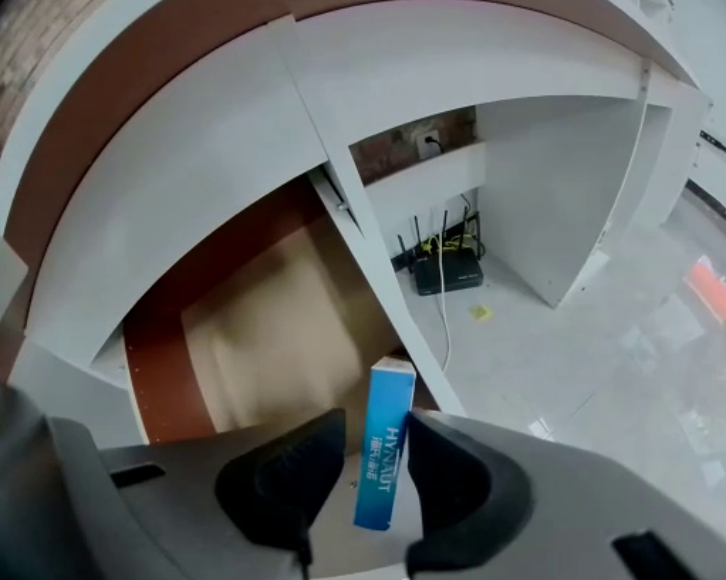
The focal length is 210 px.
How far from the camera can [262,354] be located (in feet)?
0.83

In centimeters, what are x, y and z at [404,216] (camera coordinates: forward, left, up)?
(71.9, -14.0, 25.3)

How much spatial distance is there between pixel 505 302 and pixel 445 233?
38.1 centimetres

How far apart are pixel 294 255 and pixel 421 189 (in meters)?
0.55

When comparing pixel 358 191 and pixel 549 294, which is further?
pixel 549 294

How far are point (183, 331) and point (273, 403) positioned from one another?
0.17 metres

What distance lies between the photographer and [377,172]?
71.5cm

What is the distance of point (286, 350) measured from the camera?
0.824 ft

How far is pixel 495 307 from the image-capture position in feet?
2.36

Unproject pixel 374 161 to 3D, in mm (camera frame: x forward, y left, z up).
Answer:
(688, -36, 443)

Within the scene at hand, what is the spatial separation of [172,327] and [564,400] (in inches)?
37.72

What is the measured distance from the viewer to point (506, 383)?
564 mm

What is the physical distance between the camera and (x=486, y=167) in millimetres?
634

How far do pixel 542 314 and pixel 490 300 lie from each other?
199mm

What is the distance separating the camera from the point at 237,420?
23.6 centimetres

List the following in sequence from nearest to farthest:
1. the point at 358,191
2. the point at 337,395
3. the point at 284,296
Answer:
1. the point at 358,191
2. the point at 337,395
3. the point at 284,296

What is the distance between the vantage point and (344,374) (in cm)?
23.4

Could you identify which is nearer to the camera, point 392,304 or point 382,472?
point 382,472

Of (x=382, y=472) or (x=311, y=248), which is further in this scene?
(x=311, y=248)

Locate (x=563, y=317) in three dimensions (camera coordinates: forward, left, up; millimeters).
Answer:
(600, -722, -91)

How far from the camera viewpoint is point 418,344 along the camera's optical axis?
0.457 feet

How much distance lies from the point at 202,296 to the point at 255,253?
105 mm

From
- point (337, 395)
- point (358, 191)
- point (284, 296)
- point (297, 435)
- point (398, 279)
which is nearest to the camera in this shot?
point (297, 435)
